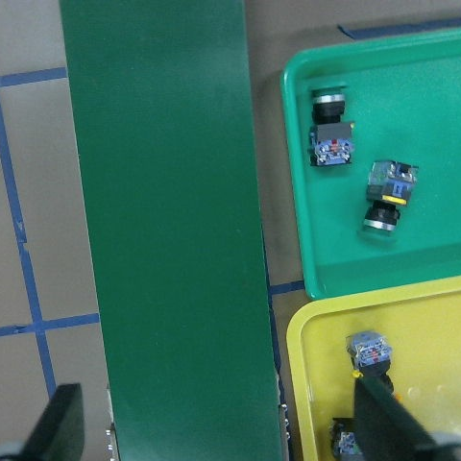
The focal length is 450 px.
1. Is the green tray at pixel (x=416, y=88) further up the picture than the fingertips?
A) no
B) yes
B
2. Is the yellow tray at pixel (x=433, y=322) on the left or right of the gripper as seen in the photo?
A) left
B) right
B
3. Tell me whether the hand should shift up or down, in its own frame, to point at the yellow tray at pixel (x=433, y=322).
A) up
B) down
B
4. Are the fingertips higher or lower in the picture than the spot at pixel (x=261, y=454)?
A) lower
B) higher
B
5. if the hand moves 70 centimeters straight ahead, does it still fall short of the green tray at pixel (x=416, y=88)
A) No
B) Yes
A
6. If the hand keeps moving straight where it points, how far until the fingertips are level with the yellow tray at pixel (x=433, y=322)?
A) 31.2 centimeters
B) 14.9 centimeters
A
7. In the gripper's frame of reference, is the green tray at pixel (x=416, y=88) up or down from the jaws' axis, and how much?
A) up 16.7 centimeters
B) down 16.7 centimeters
A
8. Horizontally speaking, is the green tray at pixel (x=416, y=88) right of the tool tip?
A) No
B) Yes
B
